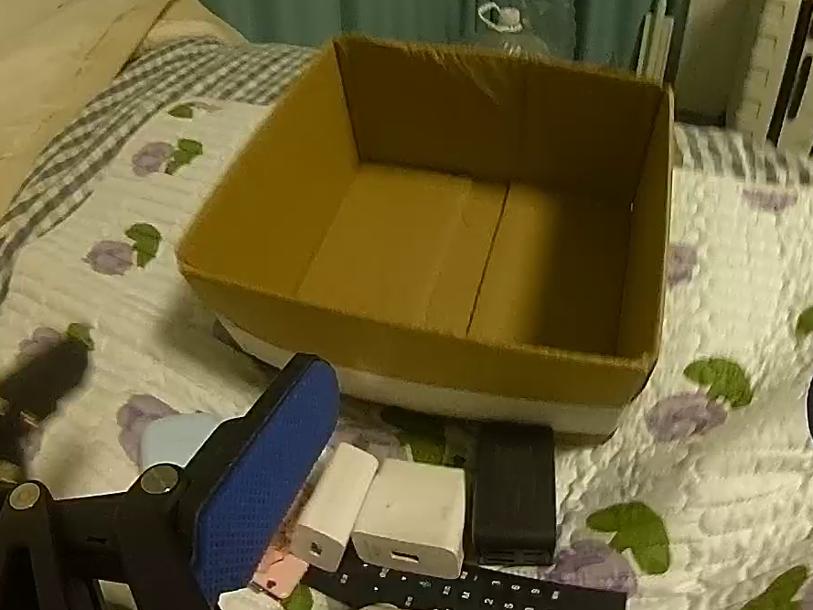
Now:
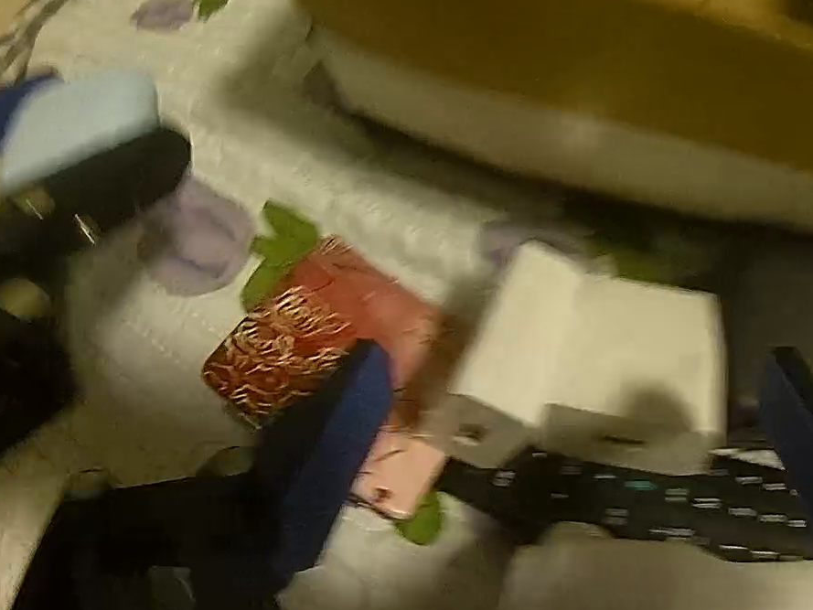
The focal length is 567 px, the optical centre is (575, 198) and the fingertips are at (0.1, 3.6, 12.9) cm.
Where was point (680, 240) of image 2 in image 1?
[458, 432]
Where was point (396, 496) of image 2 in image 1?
[280, 585]
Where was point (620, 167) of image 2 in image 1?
[398, 395]
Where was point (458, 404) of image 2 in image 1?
[305, 532]
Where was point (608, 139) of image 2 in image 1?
[385, 383]
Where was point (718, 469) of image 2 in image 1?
[471, 575]
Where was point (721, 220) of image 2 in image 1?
[478, 420]
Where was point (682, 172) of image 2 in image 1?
[438, 398]
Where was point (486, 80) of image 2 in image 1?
[310, 352]
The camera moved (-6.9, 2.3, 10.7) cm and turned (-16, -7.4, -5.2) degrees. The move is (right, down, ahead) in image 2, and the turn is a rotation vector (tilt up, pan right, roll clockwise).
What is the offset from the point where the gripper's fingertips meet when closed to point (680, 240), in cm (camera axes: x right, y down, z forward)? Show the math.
In image 1: (458, 432)
Lens distortion: too large to triangulate
Depth by eye ≈ 20.8 cm
Right of the camera = (x - centre x) · depth / focal length = (680 - 575) · 20.8 / 567 = 3.9 cm
Down from the camera = (y - centre y) · depth / focal length = (240 - 198) · 20.8 / 567 = 1.5 cm
Offset = (right, down, depth) - fingertips = (3.9, 1.5, 20.8) - (0.1, 3.6, 12.9) = (3.8, -2.1, 7.9) cm
Is that point where the fingertips would close? no
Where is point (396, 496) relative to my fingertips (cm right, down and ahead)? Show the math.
In image 1: (280, 585)
Lens distortion: too large to triangulate
Depth by eye ≈ 12.8 cm
Right of the camera ≈ -4.7 cm
Down from the camera ≈ 7.8 cm
Offset = (right, down, depth) - fingertips = (-4.7, 7.8, 12.8) - (0.1, 3.6, 12.9) = (-4.8, 4.2, -0.1) cm
Is that point where the fingertips would close? no
